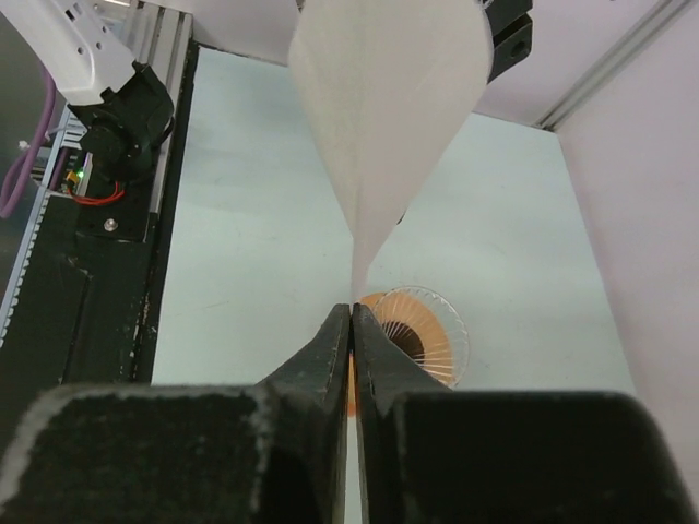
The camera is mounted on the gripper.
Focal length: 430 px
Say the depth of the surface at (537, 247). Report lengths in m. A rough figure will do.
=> 0.73 m.
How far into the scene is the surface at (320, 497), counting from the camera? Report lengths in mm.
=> 64 mm.
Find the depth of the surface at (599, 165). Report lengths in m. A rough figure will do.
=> 0.79 m.
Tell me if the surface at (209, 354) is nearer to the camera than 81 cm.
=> Yes.
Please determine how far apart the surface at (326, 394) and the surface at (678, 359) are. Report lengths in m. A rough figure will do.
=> 0.74 m.
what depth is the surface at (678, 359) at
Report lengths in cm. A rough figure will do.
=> 62 cm.
